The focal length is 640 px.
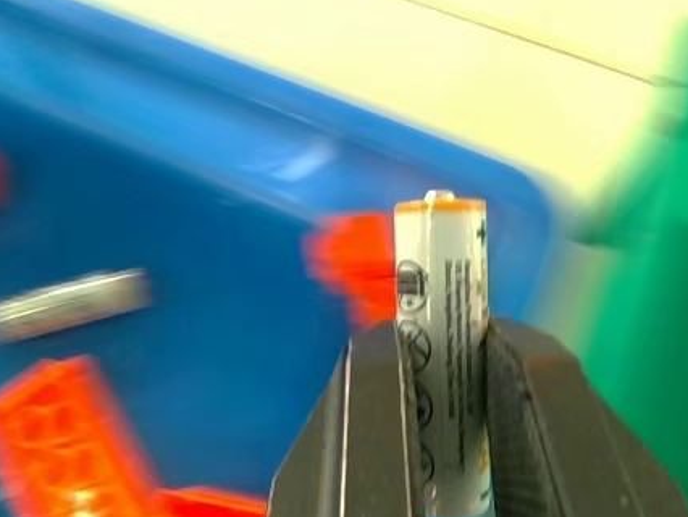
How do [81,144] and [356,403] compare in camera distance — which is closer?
[356,403]

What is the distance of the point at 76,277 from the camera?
0.214 m

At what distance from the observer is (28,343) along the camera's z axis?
8.09 inches

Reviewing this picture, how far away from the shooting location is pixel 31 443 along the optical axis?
186 millimetres

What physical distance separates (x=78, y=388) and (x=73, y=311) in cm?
2.7

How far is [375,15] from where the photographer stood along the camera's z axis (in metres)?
0.259

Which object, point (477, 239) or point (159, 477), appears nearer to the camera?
point (477, 239)

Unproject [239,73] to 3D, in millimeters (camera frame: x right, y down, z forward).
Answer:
(-30, -54, 190)

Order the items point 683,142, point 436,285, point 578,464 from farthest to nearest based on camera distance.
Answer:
point 683,142
point 436,285
point 578,464

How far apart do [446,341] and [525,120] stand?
16.7 centimetres

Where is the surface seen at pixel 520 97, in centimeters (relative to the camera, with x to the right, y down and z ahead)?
(6.6, -6.0, 24.1)

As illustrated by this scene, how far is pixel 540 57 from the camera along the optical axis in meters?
0.248

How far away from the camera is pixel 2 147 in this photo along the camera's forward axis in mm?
230

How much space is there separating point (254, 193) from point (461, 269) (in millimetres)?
139

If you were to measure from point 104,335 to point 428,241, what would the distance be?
14.6cm

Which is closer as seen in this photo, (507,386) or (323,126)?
(507,386)

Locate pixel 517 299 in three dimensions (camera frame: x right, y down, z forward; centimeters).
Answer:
(4.3, 1.0, 15.6)

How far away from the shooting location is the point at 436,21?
25.6 centimetres

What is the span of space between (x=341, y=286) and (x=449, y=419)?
11.4 centimetres

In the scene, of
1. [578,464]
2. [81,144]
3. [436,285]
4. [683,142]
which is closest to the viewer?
[578,464]

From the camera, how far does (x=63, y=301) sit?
0.677 feet

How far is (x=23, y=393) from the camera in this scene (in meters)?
0.191

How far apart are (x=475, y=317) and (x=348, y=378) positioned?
25 millimetres
